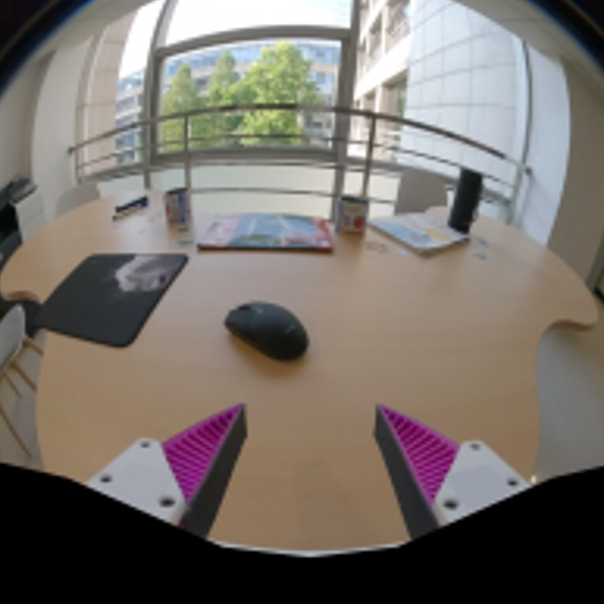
Of the surface at (333,314) and the surface at (402,154), the one in front from the camera's view is the surface at (333,314).
From the viewpoint of this photo, the surface at (276,107) is 1473 mm away.
Checking the surface at (283,145) against the surface at (173,251), the one with less depth is the surface at (173,251).
The surface at (114,258) and the surface at (424,317) differ in depth, and the closer of them is the surface at (424,317).
The actual distance between the surface at (402,154) and the surface at (114,258) is close to 1884 mm.
